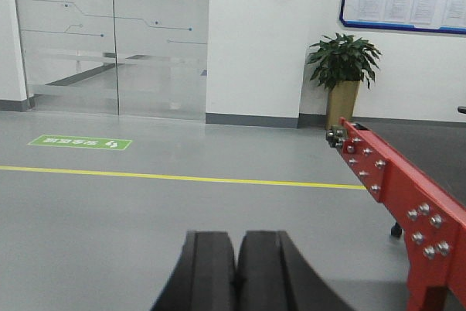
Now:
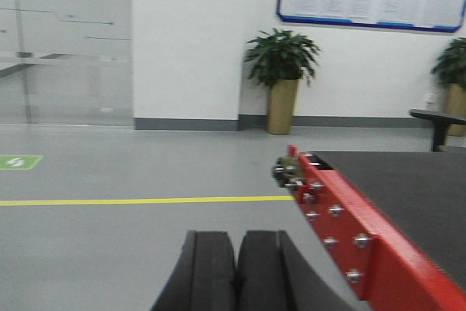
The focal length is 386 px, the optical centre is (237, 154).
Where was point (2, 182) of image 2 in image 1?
[100, 159]
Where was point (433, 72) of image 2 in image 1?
out of view
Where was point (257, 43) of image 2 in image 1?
[320, 47]
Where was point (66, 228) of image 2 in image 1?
[152, 195]
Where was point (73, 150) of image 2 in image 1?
[154, 138]
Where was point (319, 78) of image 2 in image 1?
[379, 81]
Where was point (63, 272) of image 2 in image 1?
[152, 226]
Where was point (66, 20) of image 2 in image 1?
[153, 26]
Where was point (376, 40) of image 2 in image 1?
[440, 45]
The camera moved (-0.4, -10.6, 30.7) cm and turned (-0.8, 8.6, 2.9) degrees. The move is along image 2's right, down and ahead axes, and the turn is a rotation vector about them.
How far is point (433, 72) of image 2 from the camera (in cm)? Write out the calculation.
In image 1: out of view, so can't triangulate
Estimated depth ≈ 383.1 cm
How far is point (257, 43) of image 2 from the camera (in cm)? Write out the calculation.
In image 1: (320, 47)
Lens distortion: small
Corrected for the turn = (320, 47) rotated by (0.8, -8.6, -2.9) degrees = (256, 41)
Disparity in y = 41 − 43 = -2 px, too small to triangulate
Estimated depth ≈ 344.9 cm
